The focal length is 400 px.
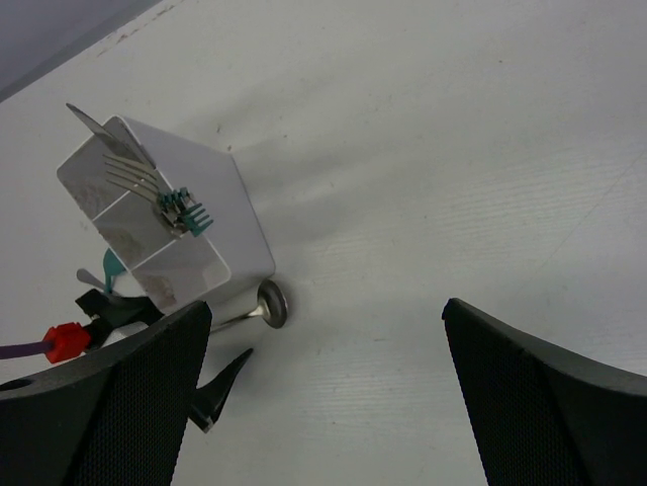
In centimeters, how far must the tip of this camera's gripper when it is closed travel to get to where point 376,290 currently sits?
21.4

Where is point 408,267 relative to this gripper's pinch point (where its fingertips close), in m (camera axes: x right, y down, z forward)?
(0.068, -0.002, 0.196)

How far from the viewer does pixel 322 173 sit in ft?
1.253

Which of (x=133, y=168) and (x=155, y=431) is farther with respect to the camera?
(x=133, y=168)

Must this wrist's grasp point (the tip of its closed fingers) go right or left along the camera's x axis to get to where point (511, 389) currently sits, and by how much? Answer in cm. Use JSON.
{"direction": "right", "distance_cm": 4.4}

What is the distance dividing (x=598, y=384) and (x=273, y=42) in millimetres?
427

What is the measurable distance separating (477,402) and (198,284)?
1.009 feet

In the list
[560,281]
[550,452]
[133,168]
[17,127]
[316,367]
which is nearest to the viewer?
[550,452]

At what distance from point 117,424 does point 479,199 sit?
29.9 cm

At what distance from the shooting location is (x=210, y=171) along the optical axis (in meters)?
0.381

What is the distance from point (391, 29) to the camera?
1.155ft

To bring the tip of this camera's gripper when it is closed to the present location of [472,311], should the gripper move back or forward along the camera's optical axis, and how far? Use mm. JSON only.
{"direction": "back", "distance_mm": 25}

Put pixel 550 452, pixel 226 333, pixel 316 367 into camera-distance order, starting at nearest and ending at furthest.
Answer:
pixel 550 452
pixel 316 367
pixel 226 333

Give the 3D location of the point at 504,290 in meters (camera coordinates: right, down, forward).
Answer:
(0.136, 0.032, 0.311)

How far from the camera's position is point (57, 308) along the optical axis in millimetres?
568

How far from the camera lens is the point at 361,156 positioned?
365 millimetres

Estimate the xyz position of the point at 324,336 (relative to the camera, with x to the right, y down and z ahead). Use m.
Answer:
(-0.007, 0.083, 0.381)

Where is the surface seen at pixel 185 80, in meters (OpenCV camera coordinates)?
(-0.170, -0.196, 0.460)

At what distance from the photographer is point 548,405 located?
0.078 meters

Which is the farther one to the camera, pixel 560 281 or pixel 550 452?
pixel 560 281

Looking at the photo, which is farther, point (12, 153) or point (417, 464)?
point (12, 153)

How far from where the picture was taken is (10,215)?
2.045 ft

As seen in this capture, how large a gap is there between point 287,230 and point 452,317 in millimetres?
277

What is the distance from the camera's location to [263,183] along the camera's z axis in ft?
1.350

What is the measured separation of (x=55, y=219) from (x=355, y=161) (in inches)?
18.57

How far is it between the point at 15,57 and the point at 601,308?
0.815 m

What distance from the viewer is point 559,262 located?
295 mm
